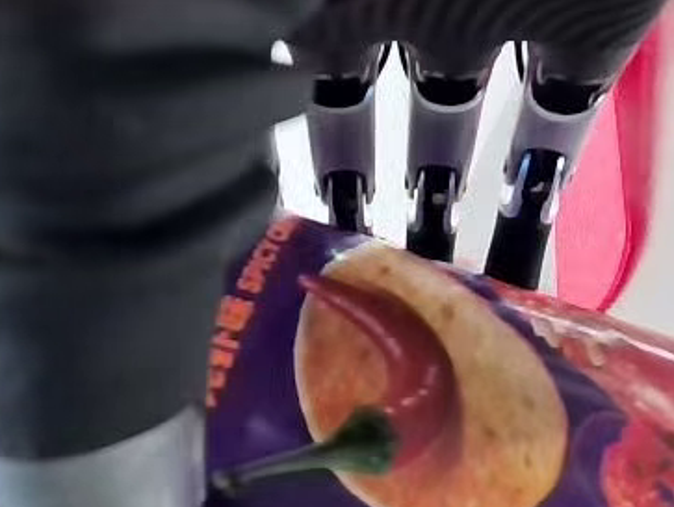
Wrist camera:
The spot at (661, 192) is how far from the camera? Report lengths in millimetres.
It's 219 mm away.
Estimate the distance between the camera and the spot at (366, 104). Report lengths in millimetres.
The spot at (366, 104) sits about 137 mm away.
Report the depth value at the spot at (355, 155). Report lengths in millimetres.
Its depth is about 146 mm.
Which lies at a shorter distance from the camera: the spot at (86, 272) or the spot at (628, 41)?
Going with the spot at (86, 272).
How far from the camera would you say the spot at (485, 476) is? Report lengths in millimetres.
Its depth is about 79 mm.
Tell me the distance from the viewpoint to the spot at (552, 353). Report lengths in millimetres.
The camera is 90 mm from the spot at (552, 353).
Estimate how far the spot at (366, 104) lies from the spot at (552, 353) in the physical scene. Report lengths in millimetres.
About 76 mm.
